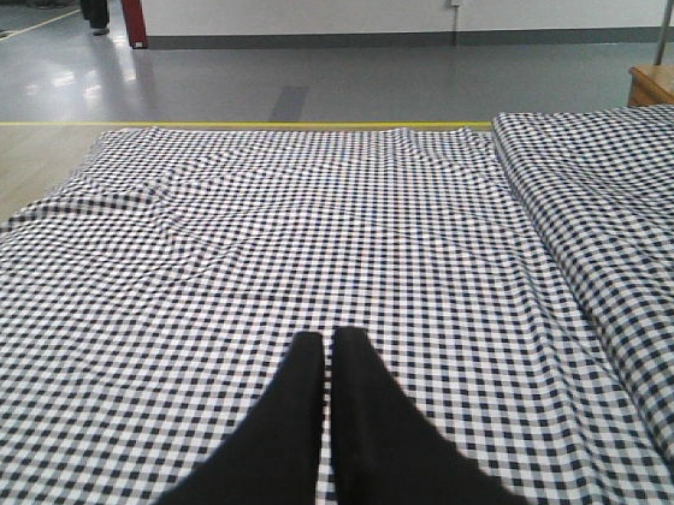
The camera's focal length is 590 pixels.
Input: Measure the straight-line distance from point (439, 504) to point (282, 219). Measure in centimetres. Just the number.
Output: 106.6
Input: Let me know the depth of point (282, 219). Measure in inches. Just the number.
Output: 44.1
